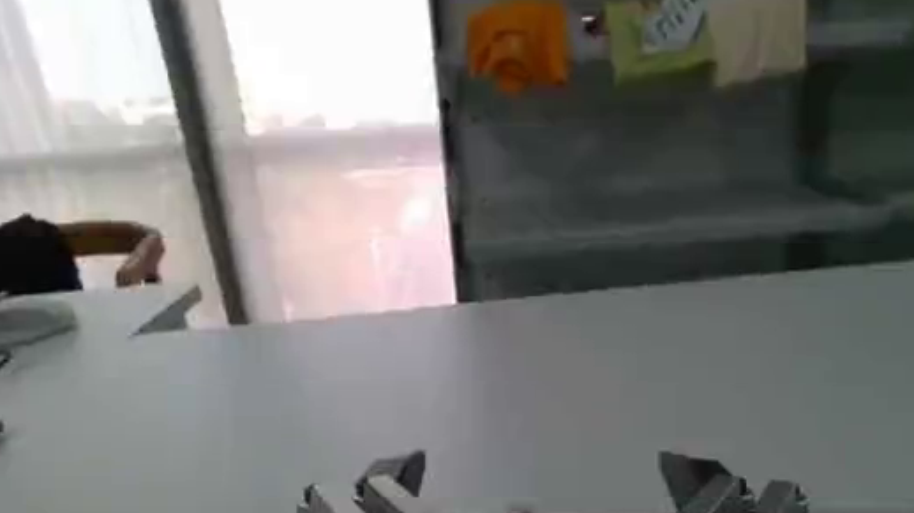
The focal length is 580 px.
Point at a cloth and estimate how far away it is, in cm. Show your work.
Pixel: (516, 32)
Endpoints: (468, 46), (567, 46)
Size in the image = 567 - 468 = 99 px
Physical size ≈ 17.8 cm
Depth = focal length × physical size / size in the image = 580 × 17.8 / 99 = 104.3 cm
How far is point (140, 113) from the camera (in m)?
1.60
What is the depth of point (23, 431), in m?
0.43
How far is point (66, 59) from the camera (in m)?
1.54
